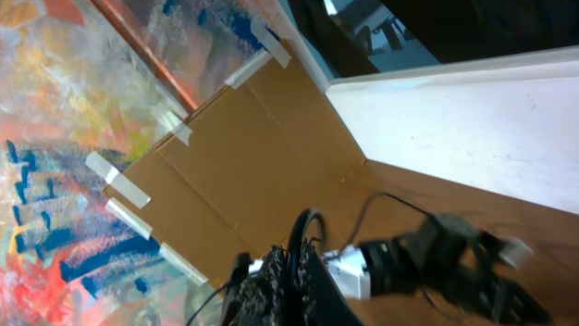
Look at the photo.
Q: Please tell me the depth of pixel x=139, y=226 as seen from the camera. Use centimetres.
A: about 101.7 cm
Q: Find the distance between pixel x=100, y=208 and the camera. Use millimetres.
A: about 961 mm
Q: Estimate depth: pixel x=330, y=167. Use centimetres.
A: about 126.0 cm
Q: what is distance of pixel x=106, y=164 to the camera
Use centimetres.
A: about 94.4 cm
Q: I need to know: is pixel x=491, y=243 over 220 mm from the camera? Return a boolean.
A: true
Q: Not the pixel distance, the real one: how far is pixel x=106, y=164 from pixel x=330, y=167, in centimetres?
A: about 81.9 cm
